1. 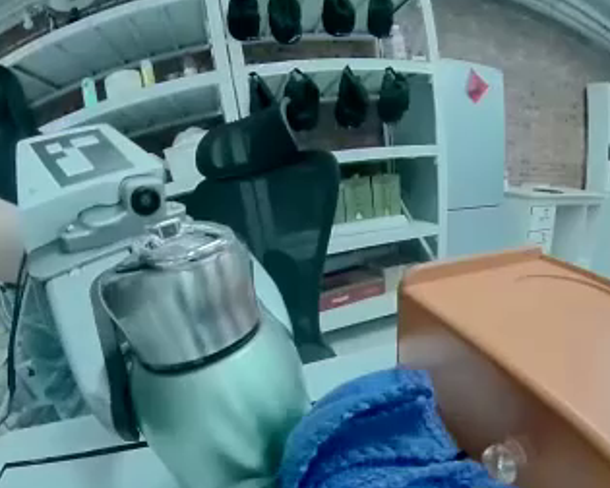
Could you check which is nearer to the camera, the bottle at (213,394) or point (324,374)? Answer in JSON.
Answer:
{"estimate": "bottle at (213,394)"}
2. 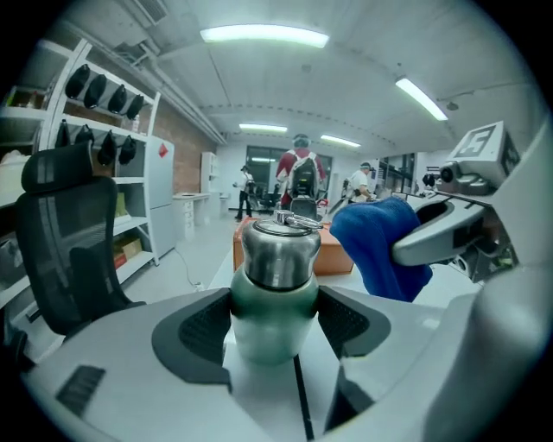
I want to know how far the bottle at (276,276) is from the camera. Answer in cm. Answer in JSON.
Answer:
{"estimate_cm": 6.7}
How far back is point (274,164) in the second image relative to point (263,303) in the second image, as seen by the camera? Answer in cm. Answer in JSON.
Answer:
{"estimate_cm": 440.3}
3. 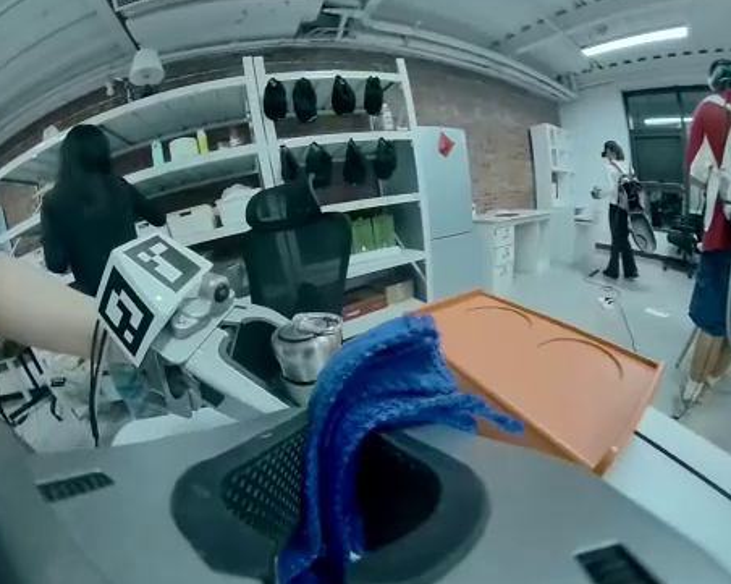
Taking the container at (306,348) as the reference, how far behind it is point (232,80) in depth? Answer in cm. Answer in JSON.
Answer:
{"estimate_cm": 82.3}
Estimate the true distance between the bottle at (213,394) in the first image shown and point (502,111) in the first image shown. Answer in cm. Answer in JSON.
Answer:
{"estimate_cm": 210.3}
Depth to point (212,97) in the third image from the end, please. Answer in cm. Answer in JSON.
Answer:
{"estimate_cm": 147.2}
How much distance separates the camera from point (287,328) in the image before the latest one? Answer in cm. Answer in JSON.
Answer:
{"estimate_cm": 7.1}
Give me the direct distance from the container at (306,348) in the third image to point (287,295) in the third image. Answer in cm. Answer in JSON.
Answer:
{"estimate_cm": 75.7}
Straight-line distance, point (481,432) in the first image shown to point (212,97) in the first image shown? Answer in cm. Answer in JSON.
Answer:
{"estimate_cm": 169.1}
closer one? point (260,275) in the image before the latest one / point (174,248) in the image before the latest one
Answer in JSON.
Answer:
{"estimate": "point (260,275) in the image before the latest one"}
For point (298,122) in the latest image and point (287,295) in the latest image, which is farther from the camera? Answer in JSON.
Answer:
{"estimate": "point (298,122) in the latest image"}
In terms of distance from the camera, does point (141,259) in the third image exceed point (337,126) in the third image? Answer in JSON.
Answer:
{"estimate": false}
